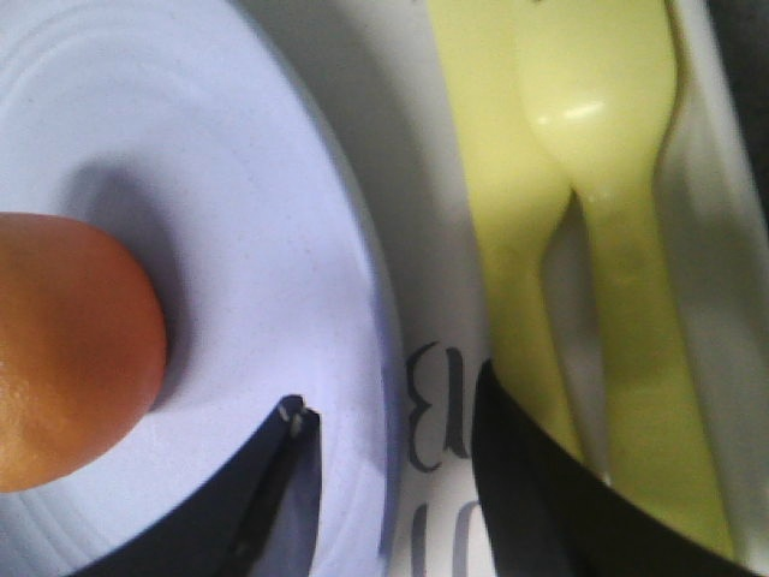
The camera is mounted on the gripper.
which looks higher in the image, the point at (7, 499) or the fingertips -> In the image, the fingertips appear higher than the point at (7, 499).
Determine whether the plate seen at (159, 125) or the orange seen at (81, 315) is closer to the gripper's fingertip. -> It's the orange that's closer.
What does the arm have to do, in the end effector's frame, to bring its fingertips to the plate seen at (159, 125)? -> Shift 0.064 m to the left, 0.052 m up and 0.068 m forward.
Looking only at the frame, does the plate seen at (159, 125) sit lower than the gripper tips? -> No.
